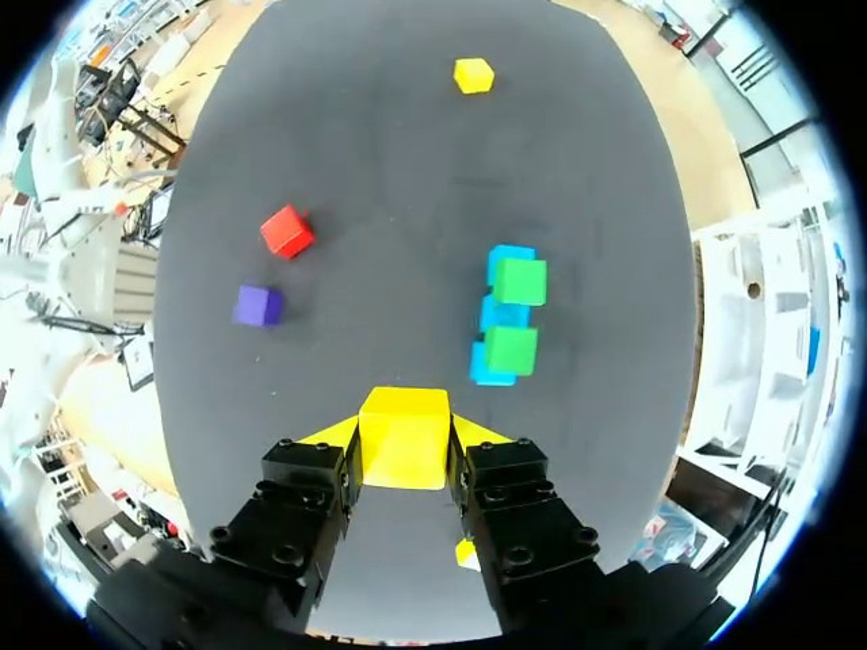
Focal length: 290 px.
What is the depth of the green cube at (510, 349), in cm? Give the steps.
Actual size ~ 2.9 cm
Edges: (509, 372), (512, 327)
Size in pixels = sqrt((512 - 509)**2 + (372 - 327)**2) = 45 px
Depth = focal length * actual size / size in pixels = 290 * 2.9 / 45 = 18.7 cm
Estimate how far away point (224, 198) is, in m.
0.239
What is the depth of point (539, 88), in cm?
23.4
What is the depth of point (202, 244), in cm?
23.8
